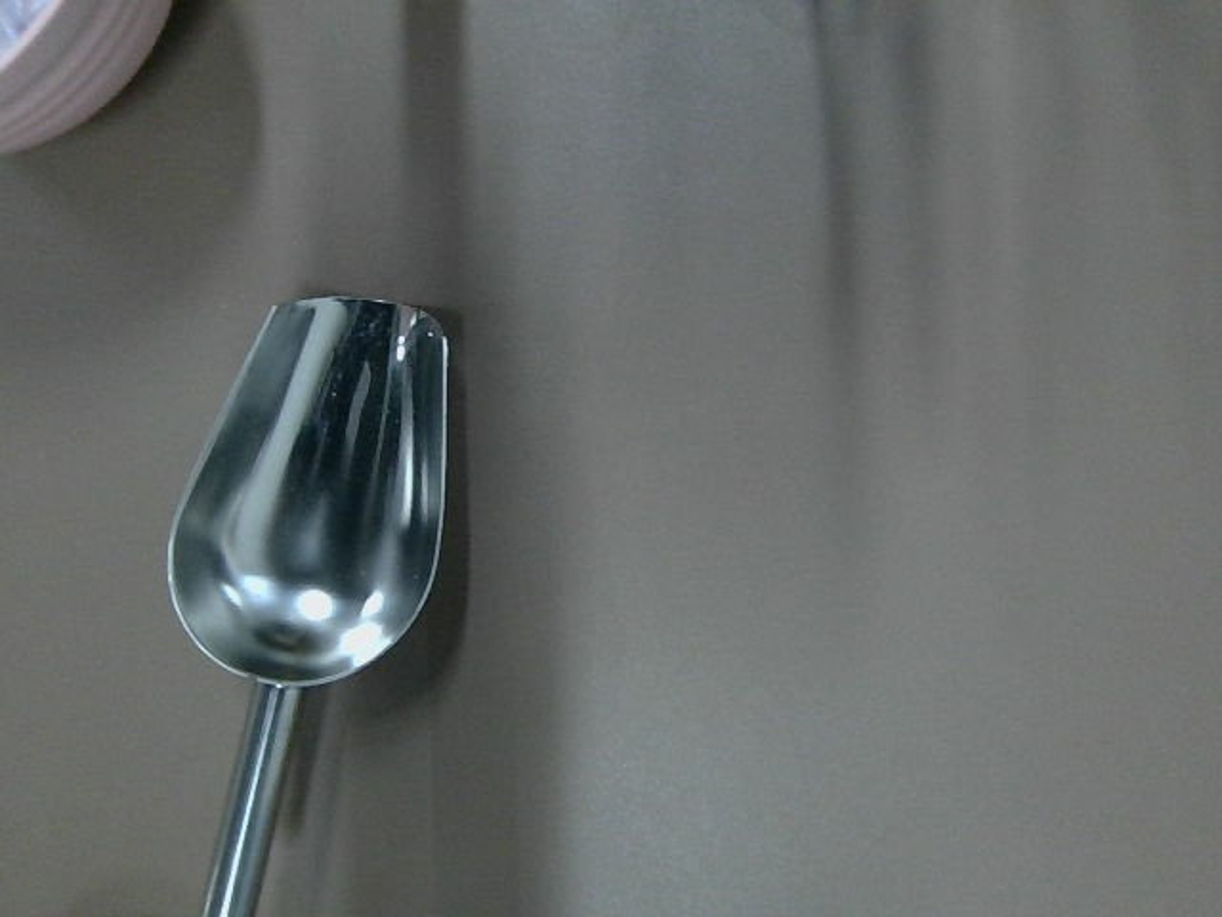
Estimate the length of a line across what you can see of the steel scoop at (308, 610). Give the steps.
Real size ~ 7.6 cm
Endpoints: (168, 547), (390, 648)
Size in pixels = sqrt((390 - 168)**2 + (648 - 547)**2) = 244 px
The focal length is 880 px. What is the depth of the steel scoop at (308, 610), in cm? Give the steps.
Depth = focal length * real size / size in pixels = 880 * 7.6 / 244 = 27.4 cm
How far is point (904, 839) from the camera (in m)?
0.294
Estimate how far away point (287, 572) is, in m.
0.271
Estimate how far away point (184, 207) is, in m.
0.316
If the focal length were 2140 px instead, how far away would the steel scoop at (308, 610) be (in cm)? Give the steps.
Depth = focal length * real size / size in pixels = 2140 * 7.6 / 244 = 66.7 cm
